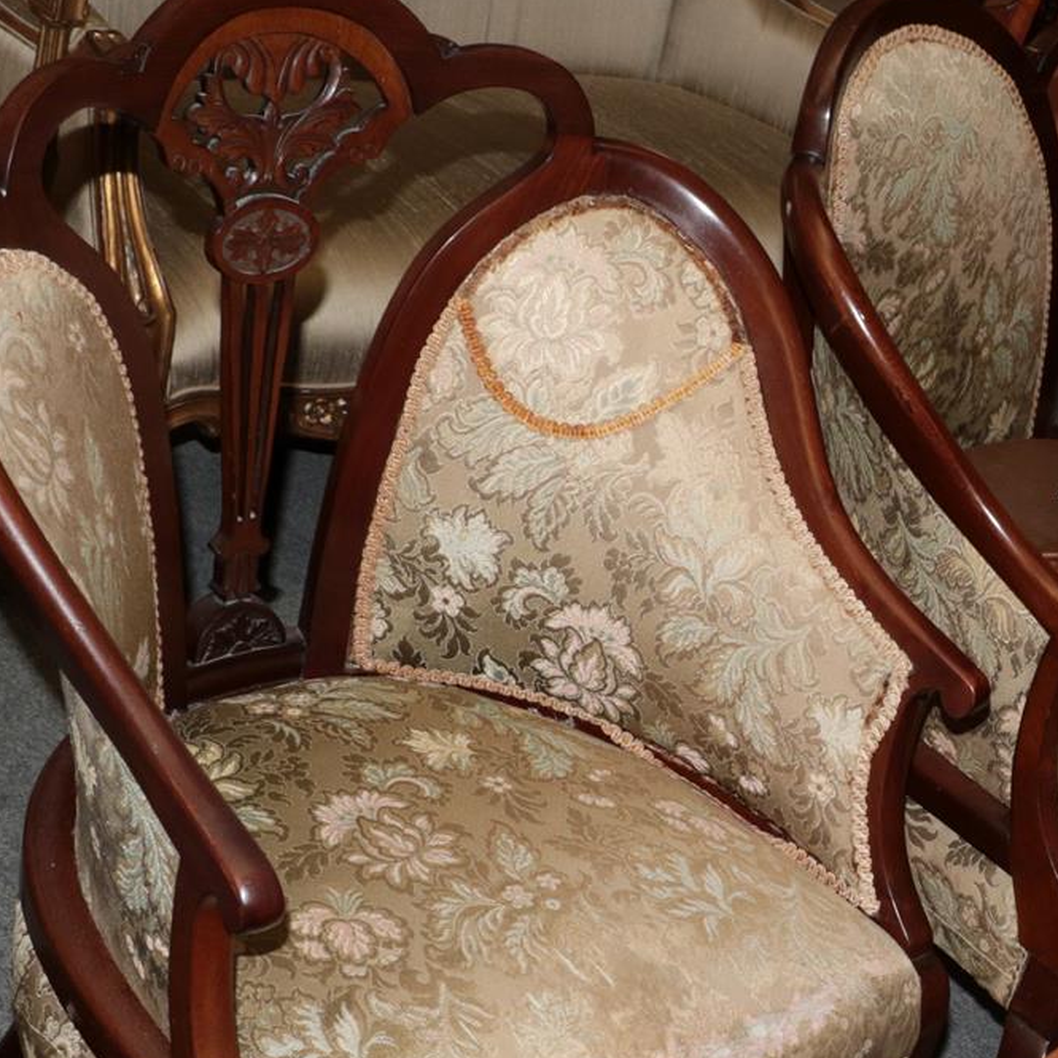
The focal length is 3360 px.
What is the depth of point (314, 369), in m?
2.713
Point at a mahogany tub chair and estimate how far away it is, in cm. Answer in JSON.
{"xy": [447, 745], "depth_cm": 215.3}
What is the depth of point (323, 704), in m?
2.169
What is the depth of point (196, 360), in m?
2.599
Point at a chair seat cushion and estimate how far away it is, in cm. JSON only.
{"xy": [482, 988], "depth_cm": 198.5}
